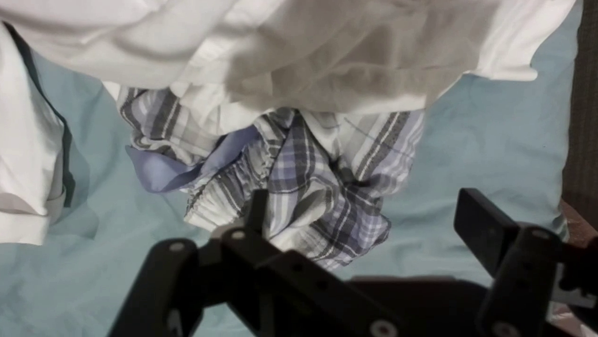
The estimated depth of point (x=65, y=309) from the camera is 0.486 m.
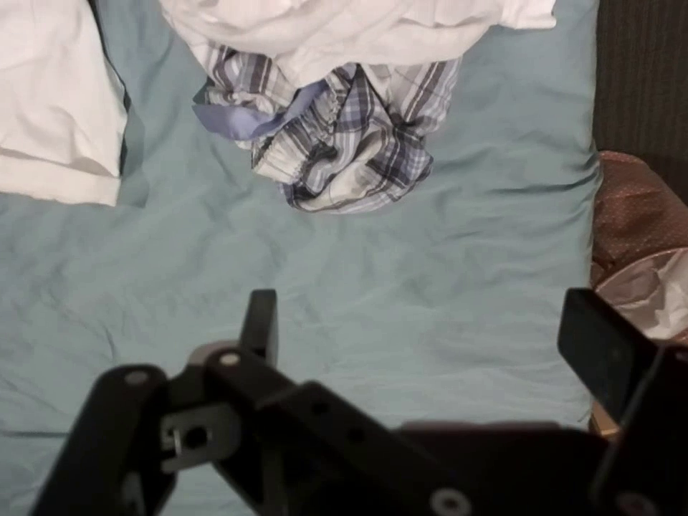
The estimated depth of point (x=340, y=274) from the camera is 0.717 m.
